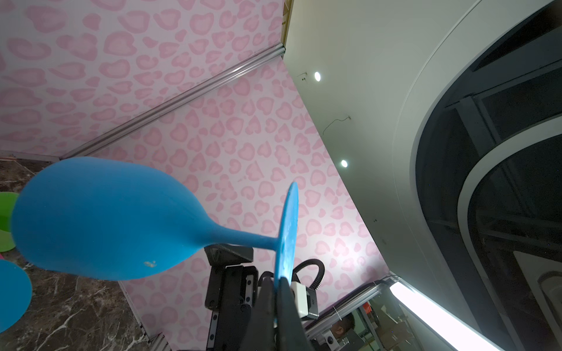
Seen from the camera, the surface at 223,328 lies further off than the surface at 102,243 by about 13.4 cm.
The distance from the camera to the surface at 497,64 is 149.6 cm.
From where the picture was taken, the surface at 458,117 is about 195.6 cm away.
The distance separating the surface at 102,243 and the surface at 223,328 is roughly 19.7 cm.
Of the surface at 162,167 and the surface at 224,296, the one farther from the camera is the surface at 162,167.
